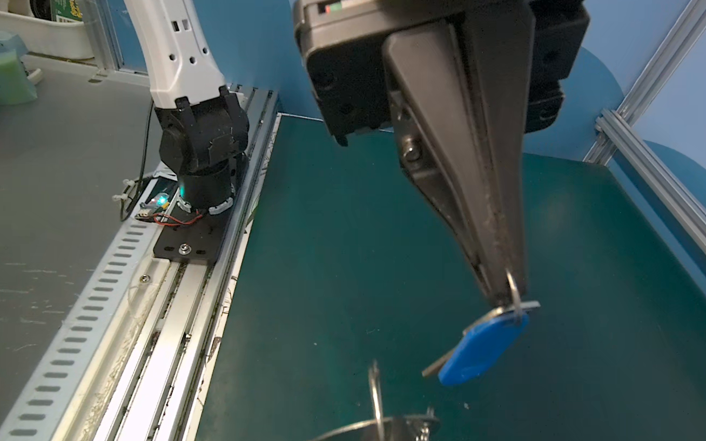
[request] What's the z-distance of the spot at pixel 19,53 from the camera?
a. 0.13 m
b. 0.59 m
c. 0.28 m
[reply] b
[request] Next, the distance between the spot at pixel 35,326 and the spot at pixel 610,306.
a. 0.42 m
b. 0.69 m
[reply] b
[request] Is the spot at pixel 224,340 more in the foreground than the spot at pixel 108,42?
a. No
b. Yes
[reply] b
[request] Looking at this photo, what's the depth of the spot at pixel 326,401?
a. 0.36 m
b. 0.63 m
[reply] a
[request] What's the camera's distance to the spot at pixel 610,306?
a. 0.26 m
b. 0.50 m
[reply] b
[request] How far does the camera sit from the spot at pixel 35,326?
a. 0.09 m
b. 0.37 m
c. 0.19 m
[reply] b
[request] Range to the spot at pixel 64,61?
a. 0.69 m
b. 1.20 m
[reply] a
